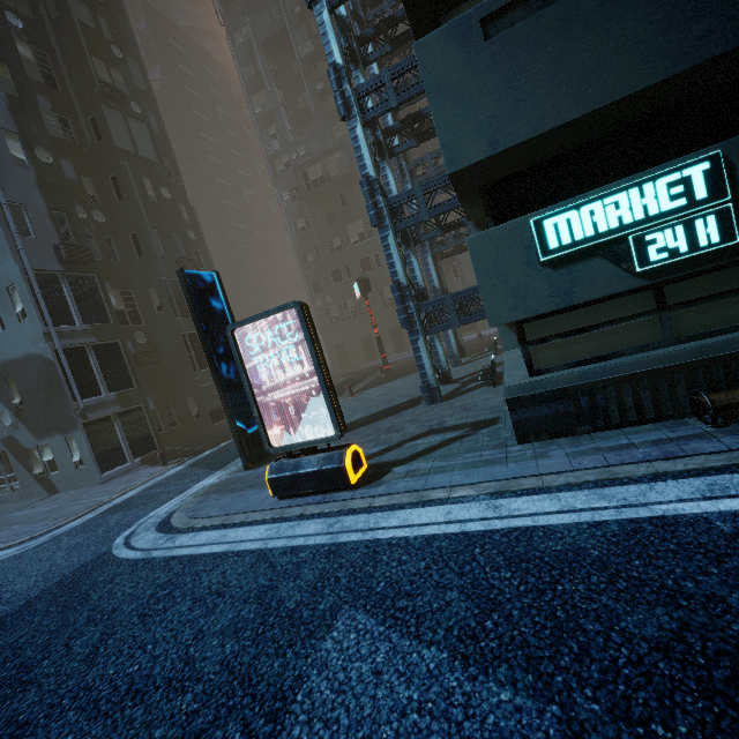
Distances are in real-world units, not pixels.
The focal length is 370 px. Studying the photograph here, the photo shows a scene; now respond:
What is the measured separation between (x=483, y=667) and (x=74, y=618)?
5568mm

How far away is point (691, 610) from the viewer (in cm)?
262

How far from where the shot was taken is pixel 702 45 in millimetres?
4586

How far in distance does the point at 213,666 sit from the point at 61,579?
16.8 ft

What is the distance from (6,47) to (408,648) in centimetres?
2469

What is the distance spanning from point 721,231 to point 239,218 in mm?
57741

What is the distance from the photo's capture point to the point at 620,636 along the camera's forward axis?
258cm

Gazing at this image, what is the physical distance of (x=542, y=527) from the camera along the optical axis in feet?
13.1

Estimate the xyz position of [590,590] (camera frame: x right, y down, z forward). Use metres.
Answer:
(1.81, 1.81, 3.02)

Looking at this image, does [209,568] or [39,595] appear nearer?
[209,568]

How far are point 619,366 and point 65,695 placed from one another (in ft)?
25.3

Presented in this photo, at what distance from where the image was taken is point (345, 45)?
11.9 m

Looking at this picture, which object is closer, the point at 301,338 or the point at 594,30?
the point at 594,30

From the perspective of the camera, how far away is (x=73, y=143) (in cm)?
1825

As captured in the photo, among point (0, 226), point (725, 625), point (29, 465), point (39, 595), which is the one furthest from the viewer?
point (29, 465)

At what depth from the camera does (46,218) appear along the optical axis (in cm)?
1487

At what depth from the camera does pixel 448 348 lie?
1638 cm

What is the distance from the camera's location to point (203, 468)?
1187cm

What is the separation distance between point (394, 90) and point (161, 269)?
15.2 meters

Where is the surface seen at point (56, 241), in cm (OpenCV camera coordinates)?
(-1270, -517, 1497)

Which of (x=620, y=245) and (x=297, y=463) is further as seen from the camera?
(x=297, y=463)

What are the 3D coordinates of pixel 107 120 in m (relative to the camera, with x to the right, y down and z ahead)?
(-13.30, -12.66, 18.80)

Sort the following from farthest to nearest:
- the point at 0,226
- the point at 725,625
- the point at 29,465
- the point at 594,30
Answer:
the point at 29,465
the point at 0,226
the point at 594,30
the point at 725,625
